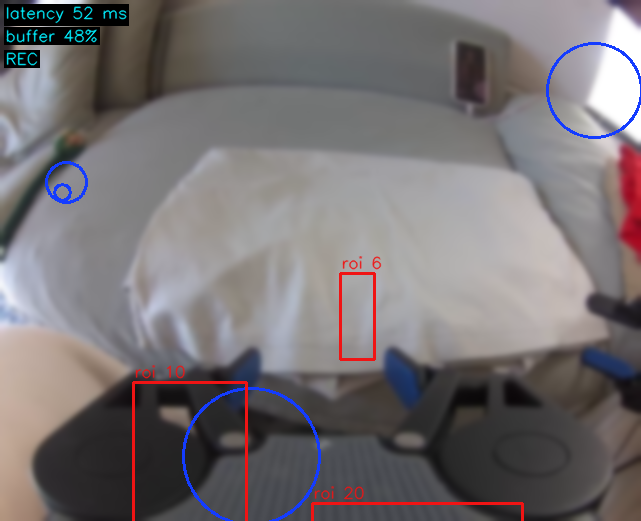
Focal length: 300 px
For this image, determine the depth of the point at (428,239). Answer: 22.7 centimetres
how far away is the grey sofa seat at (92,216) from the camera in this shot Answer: 23.9 centimetres
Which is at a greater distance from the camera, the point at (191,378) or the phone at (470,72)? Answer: the phone at (470,72)
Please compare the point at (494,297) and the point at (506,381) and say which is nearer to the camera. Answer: the point at (506,381)
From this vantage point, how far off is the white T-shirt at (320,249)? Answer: 21.0 centimetres
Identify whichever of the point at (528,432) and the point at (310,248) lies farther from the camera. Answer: the point at (310,248)
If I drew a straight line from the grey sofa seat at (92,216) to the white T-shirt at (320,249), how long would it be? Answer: 24.8 centimetres
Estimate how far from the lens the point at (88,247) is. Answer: 21.2 centimetres
